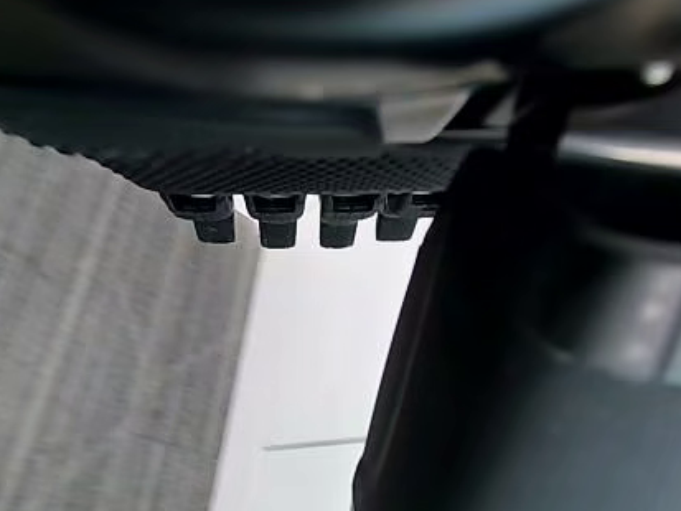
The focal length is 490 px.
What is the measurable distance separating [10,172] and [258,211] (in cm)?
66.4

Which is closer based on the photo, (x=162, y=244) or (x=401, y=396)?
(x=401, y=396)

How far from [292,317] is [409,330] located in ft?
2.300

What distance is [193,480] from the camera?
0.669 metres

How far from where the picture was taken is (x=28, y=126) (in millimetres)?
60

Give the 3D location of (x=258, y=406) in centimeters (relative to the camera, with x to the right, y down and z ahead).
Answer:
(-12.3, 22.6, 70.8)

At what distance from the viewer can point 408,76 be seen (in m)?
0.053

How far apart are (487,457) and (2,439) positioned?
2.119 feet

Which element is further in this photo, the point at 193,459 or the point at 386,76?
the point at 193,459

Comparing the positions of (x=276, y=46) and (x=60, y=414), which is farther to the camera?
(x=60, y=414)

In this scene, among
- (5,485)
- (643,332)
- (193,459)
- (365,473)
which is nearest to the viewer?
(643,332)

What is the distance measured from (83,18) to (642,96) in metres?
0.054

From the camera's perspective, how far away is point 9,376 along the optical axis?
1.788 ft

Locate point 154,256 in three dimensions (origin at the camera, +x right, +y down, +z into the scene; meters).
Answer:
(-0.290, 0.000, 0.750)

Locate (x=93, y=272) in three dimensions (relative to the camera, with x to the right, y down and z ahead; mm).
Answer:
(-348, 23, 667)

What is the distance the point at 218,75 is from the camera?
0.052 metres

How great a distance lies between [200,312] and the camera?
77.8 cm

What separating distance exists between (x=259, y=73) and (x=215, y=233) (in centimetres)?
10.0

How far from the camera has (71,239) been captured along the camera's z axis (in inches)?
26.06

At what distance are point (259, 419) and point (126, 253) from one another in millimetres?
319

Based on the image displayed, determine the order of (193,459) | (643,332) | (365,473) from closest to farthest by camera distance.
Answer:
(643,332) < (365,473) < (193,459)

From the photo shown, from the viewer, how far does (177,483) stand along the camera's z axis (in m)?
0.648

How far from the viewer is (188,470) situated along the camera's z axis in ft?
2.191
